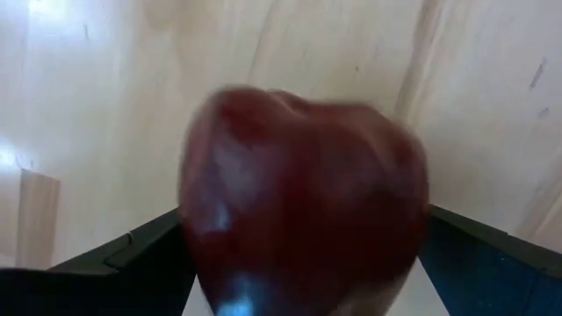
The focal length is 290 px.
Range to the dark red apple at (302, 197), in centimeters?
6.5 cm, roughly.
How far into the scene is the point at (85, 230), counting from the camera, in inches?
Somewhere near 5.5 in.
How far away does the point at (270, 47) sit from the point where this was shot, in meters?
Approximately 0.109 m.
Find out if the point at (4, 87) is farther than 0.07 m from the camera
yes
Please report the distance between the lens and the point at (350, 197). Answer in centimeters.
6.9 cm.
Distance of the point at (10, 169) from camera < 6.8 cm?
no
